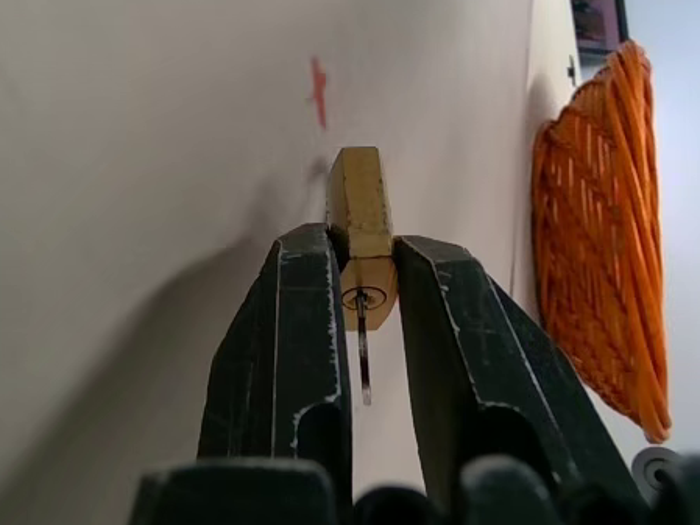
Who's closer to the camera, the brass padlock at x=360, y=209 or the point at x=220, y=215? The point at x=220, y=215, by the look of it.
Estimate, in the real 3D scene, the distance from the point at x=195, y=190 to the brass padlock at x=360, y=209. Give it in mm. ~37 mm
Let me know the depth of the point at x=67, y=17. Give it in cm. Close to 7.3 cm.
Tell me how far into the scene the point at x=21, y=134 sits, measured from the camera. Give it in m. Approximately 0.067 m.
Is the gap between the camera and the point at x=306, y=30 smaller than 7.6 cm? No.
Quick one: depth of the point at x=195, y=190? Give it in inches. Roughly 3.7 in from the viewpoint.
